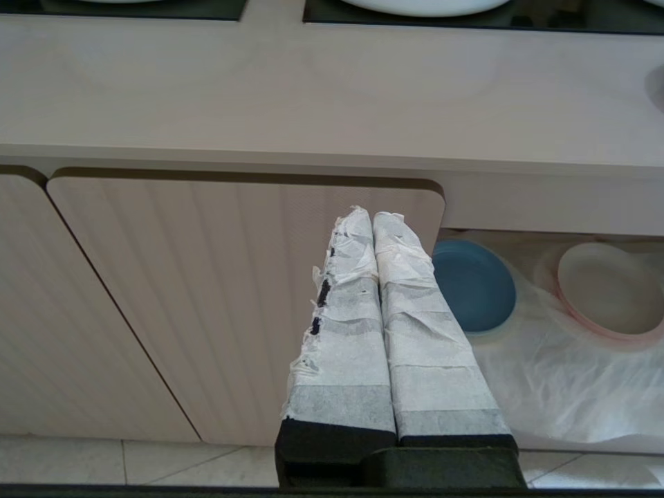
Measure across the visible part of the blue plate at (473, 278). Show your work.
True size ≈ 17.9 cm
Edges: (454, 240), (497, 326)
Size in the image = √((497 - 454)² + (326 - 240)²) = 96 px
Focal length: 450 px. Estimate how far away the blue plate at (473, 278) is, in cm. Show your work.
Depth = focal length × true size / size in the image = 450 × 17.9 / 96 = 83.9 cm
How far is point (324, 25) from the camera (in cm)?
58.4
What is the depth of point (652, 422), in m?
0.769
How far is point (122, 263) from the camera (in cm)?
55.0
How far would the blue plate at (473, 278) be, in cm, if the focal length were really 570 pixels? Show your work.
Depth = focal length × true size / size in the image = 570 × 17.9 / 96 = 106.3 cm
